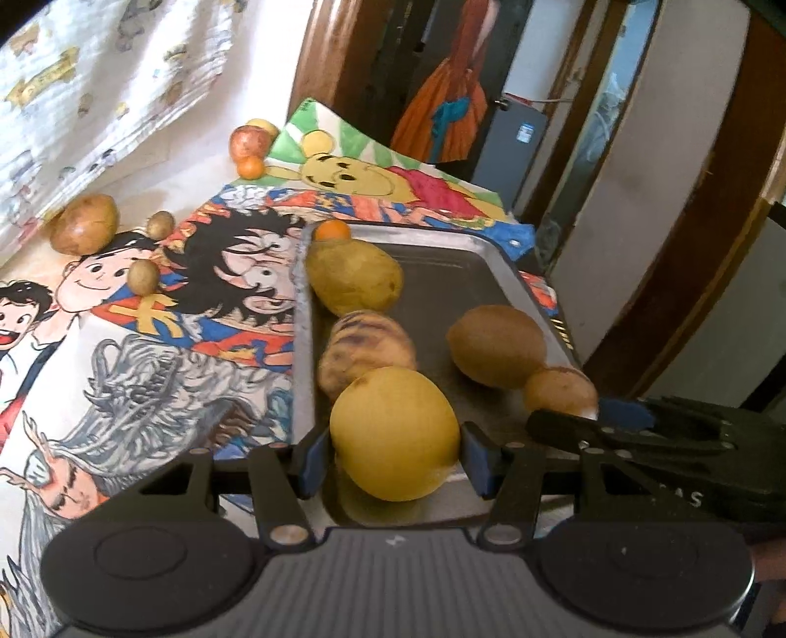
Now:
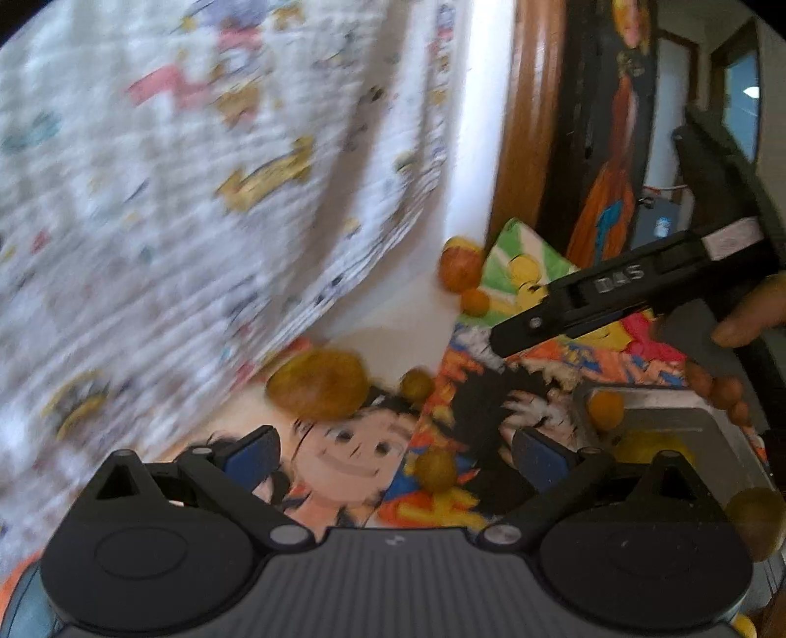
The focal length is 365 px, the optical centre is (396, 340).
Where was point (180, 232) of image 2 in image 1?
out of view
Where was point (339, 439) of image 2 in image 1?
[92, 271]
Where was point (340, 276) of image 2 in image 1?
[111, 149]
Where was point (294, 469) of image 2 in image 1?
[55, 295]
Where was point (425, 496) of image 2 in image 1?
[134, 300]
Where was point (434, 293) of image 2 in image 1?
[220, 166]
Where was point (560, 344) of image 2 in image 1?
[317, 193]
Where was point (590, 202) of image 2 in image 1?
[423, 94]
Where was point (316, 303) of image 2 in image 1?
[89, 170]
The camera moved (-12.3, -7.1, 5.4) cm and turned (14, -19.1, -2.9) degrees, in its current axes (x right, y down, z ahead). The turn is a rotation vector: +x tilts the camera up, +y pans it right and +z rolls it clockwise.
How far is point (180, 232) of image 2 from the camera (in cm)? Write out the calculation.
Same point in image 1: out of view, so can't triangulate
Estimated depth ≈ 13.2 cm
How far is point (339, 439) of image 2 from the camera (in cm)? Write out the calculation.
Same point in image 1: (92, 271)
Lens distortion: too large to triangulate
Estimated depth ≈ 24.0 cm
